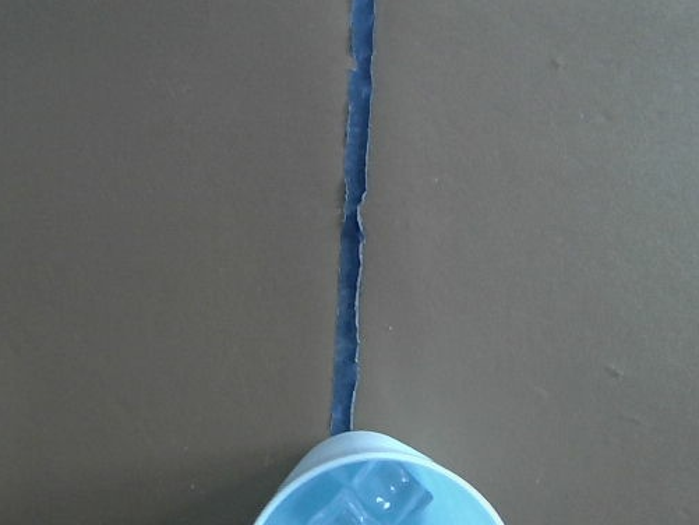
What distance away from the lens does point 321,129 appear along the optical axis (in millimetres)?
260

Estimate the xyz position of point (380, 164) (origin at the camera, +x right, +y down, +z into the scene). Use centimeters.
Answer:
(1.2, -3.9, 26.0)

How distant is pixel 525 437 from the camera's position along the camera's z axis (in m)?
0.26

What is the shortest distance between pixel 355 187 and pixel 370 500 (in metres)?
0.12

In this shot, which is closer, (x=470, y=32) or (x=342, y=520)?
(x=342, y=520)

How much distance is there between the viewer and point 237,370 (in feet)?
0.83

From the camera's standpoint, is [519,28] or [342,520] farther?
[519,28]

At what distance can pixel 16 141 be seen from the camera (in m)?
0.26

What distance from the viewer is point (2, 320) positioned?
25.1cm

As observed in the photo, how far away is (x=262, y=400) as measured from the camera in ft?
0.83

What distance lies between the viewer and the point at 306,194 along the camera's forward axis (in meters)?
0.26

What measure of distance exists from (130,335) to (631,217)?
20.5 cm

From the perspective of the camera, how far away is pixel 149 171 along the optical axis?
0.26 meters

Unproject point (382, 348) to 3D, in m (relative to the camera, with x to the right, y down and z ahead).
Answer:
(0.013, 0.034, 0.256)

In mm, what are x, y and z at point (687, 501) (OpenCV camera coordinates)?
(133, 94, 257)

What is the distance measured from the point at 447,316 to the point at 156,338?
11.6cm

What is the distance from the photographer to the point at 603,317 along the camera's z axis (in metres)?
0.26

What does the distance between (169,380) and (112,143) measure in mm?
98

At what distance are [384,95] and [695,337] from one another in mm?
157

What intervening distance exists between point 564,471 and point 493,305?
0.233ft
